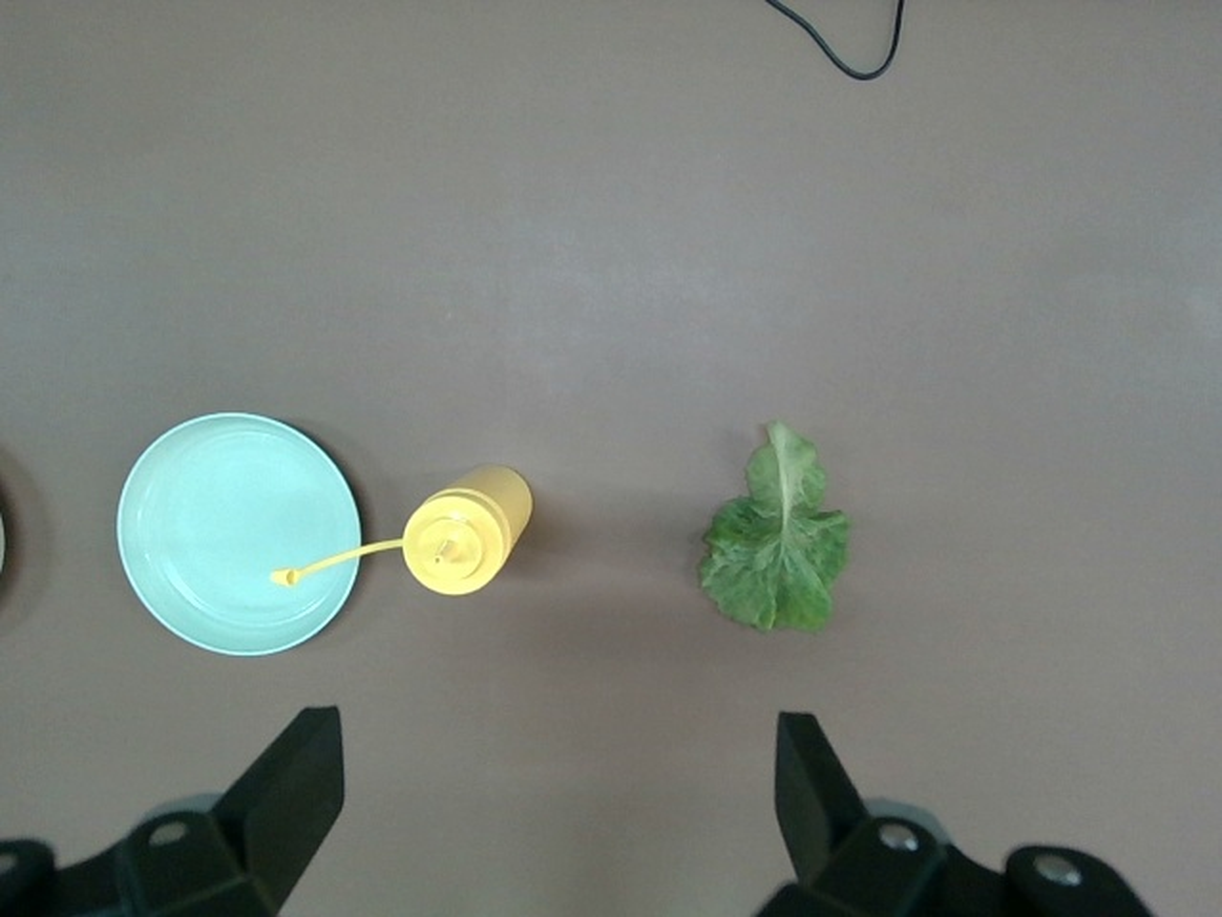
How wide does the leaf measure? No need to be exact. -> 11 centimetres
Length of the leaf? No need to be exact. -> 16 centimetres
